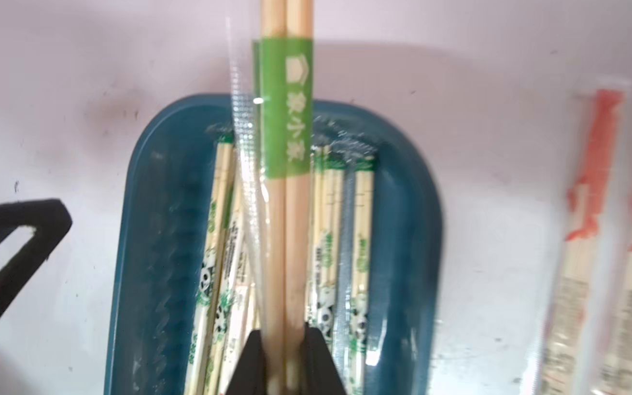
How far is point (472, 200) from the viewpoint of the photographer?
0.190 metres

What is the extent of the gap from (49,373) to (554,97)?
1.412ft

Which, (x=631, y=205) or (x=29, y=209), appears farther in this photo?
(x=631, y=205)

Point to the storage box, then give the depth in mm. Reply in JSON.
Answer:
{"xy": [134, 194], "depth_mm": 182}

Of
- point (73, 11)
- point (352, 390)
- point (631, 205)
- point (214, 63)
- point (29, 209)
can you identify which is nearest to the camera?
point (29, 209)

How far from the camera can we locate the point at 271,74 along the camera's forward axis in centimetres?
7.1

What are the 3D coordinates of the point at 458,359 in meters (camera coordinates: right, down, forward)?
(0.078, 0.082, 0.198)

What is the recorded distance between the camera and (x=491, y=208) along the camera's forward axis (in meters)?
0.188

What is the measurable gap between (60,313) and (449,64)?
361 millimetres

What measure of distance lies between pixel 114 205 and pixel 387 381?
235 millimetres

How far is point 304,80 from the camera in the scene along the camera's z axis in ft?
0.235

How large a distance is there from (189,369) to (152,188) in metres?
0.111

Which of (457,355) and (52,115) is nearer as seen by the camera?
(457,355)

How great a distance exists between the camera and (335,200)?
200 mm

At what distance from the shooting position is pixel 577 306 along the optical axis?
0.178 meters

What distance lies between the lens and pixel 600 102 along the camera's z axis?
0.172 m

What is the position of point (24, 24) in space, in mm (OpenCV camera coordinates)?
(-285, -157, 280)

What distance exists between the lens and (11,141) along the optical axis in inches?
11.42
